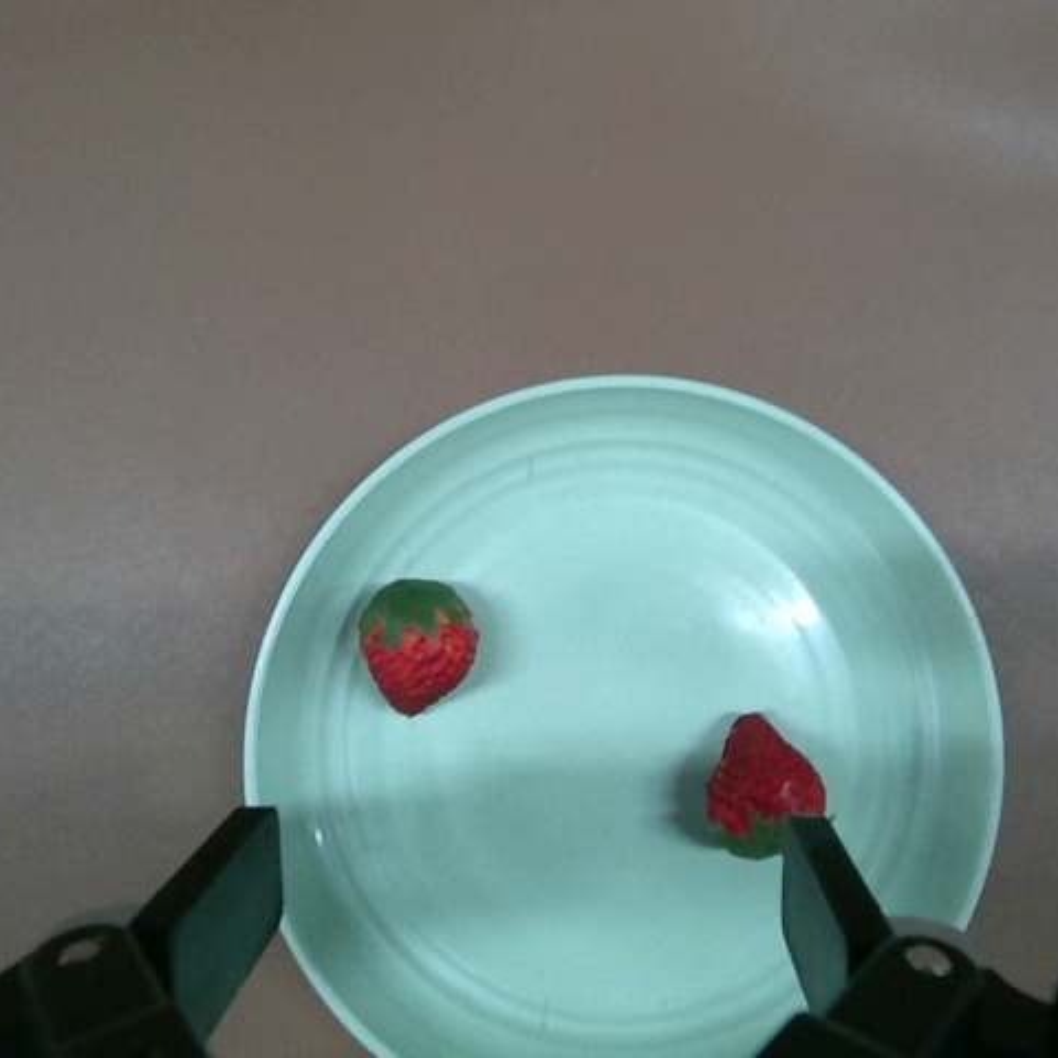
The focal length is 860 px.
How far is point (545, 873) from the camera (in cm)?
23.8
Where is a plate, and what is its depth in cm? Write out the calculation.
Pixel: (675, 560)
Opposite edges: (247, 717), (999, 717)
Apparent size = 999 - 247 = 752 px
Real size ≈ 19.5 cm
Distance from the camera = focal length · real size / apparent size = 860 · 19.5 / 752 = 22.3 cm
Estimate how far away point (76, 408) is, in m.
0.249
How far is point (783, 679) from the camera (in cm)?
24.5
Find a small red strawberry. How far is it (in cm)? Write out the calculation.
Pixel: (415, 627)
Opposite edges: (384, 589), (451, 690)
Apparent size = √((451 - 384)² + (690 - 589)²) = 121 px
Real size ≈ 3.2 cm
Distance from the camera = focal length · real size / apparent size = 860 · 3.2 / 121 = 22.7 cm
